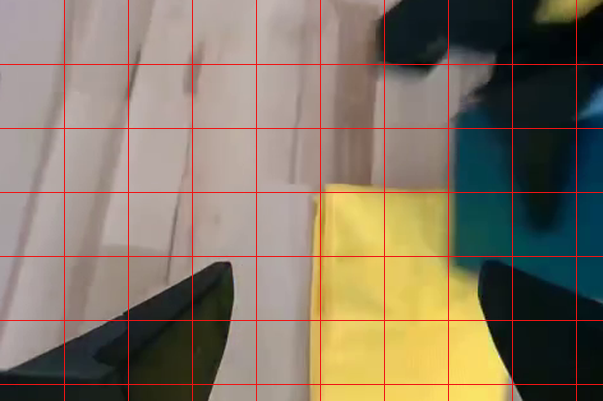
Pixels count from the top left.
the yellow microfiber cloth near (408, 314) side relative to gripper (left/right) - right
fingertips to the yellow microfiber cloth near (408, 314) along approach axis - 13.2cm
